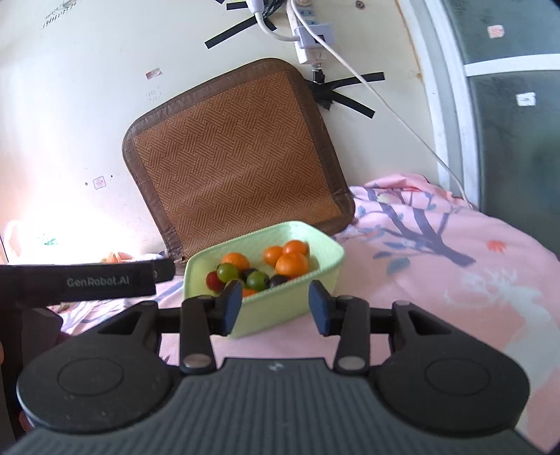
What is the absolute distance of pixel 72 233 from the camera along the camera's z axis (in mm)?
487

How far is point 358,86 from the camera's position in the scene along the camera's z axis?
44.6 centimetres

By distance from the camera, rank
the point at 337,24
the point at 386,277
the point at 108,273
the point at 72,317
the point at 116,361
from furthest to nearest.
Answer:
1. the point at 337,24
2. the point at 72,317
3. the point at 386,277
4. the point at 108,273
5. the point at 116,361

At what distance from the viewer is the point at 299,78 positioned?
1.390 ft

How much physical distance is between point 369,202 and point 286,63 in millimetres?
297

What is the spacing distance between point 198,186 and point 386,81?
437 millimetres

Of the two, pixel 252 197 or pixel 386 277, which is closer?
pixel 386 277

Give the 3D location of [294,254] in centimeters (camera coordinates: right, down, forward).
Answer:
(2.5, 3.7, 31.4)

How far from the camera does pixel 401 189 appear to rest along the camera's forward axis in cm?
46.8

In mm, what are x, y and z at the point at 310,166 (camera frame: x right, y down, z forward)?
(68, -104, 467)

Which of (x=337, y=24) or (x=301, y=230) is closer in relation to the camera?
(x=301, y=230)

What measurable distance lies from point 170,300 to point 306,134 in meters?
0.358

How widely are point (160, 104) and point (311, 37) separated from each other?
30.1 centimetres

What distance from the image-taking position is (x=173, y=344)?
252mm

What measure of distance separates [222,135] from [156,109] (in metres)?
0.145

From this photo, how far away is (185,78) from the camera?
1.386 feet

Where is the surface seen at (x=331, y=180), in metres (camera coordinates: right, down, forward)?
(0.109, -0.081, 0.480)

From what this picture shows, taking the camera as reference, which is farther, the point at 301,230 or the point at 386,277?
the point at 301,230

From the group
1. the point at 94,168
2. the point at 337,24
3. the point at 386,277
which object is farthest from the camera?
the point at 94,168

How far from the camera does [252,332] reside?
24.5 cm

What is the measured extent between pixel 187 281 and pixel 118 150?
0.354 metres

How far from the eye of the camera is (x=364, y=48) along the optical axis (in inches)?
16.51

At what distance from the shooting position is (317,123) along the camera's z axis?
446 mm
